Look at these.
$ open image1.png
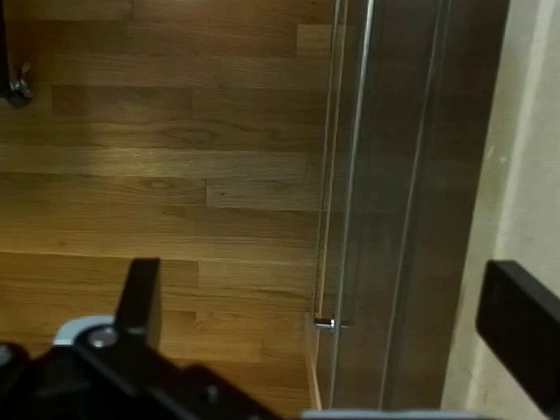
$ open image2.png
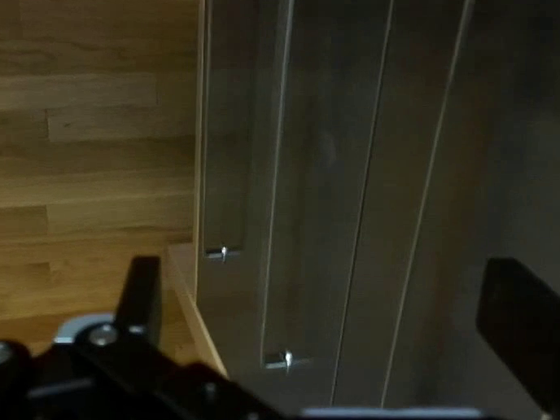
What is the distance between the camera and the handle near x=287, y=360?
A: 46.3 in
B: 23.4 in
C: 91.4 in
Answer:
B
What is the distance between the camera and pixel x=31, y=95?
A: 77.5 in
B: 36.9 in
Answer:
B
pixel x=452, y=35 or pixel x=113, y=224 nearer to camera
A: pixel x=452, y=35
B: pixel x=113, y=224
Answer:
A
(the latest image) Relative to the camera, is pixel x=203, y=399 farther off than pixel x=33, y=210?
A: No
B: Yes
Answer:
A
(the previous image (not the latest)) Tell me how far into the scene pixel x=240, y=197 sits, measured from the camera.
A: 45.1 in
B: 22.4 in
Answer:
A
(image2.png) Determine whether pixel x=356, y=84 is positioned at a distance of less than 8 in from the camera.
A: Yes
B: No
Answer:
B
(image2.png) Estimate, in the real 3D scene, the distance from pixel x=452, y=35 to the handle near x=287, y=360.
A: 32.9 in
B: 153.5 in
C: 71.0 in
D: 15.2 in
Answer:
D
